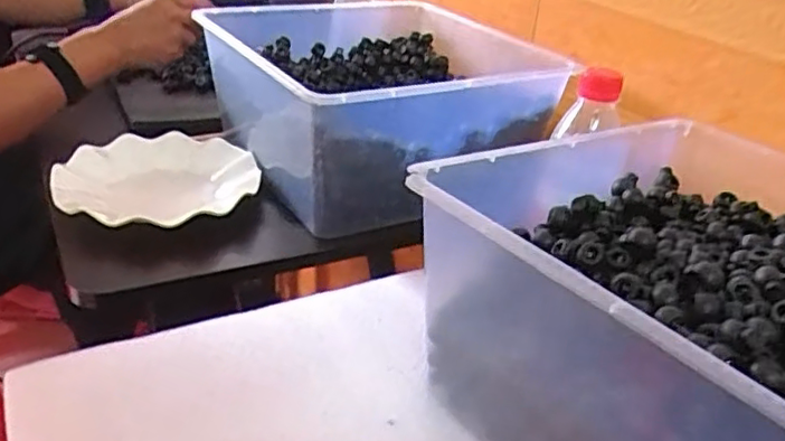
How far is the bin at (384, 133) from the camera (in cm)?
72.6
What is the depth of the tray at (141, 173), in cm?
65.3
